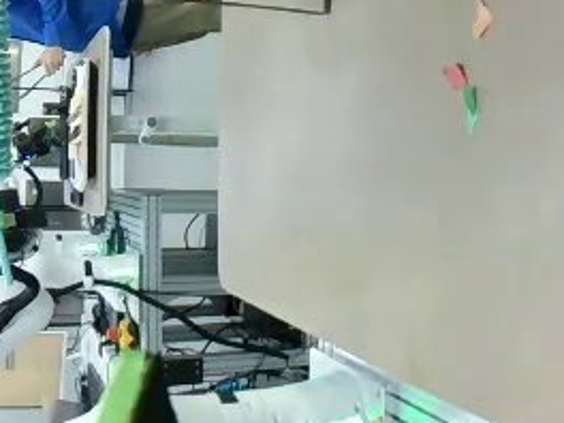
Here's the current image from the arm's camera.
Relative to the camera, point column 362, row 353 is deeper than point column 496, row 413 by 213 mm.
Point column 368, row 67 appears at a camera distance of 758 mm.
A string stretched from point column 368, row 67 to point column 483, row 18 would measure 196 mm.
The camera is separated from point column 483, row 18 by 577 mm.
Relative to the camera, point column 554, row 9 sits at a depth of 496 mm.
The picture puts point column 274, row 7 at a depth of 993 mm.
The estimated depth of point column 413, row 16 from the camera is 675 mm.
